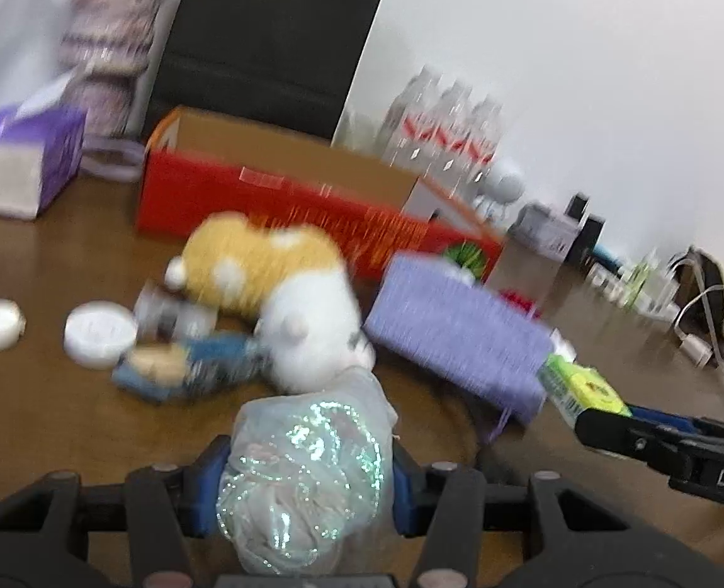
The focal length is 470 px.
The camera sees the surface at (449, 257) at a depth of 0.428 m.
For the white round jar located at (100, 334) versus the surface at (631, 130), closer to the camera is the white round jar located at (100, 334).
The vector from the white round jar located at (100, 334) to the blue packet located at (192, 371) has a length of 0.059 m.
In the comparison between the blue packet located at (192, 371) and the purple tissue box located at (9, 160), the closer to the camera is the blue packet.
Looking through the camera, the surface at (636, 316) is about 0.780 m away.
